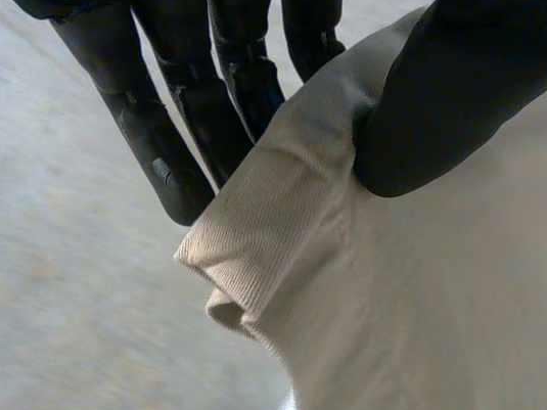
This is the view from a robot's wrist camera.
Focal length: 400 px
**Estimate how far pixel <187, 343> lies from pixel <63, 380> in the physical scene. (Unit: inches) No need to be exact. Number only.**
7

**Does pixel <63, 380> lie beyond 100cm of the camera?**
Nope

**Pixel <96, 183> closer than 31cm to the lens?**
Nope

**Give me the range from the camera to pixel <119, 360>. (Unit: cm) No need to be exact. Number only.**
57

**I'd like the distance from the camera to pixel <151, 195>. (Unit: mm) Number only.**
626

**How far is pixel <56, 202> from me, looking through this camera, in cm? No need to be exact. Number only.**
60

